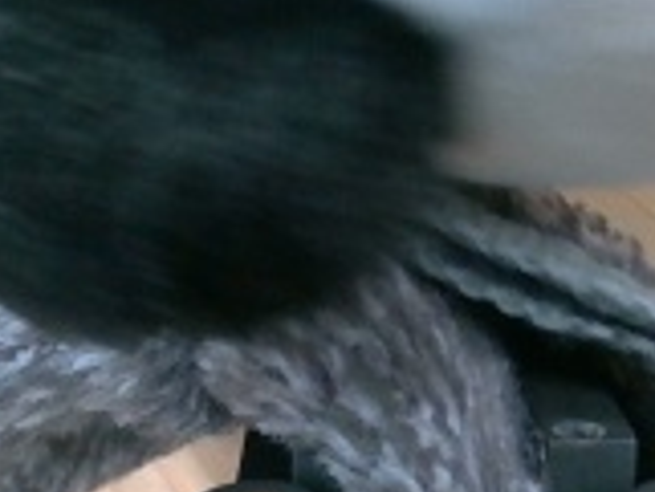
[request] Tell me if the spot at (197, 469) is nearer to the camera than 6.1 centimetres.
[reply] No.
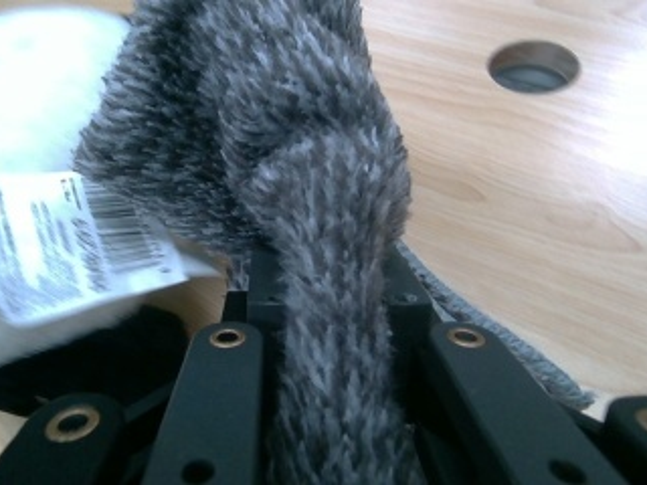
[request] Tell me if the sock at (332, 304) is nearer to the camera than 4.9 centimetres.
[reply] No.
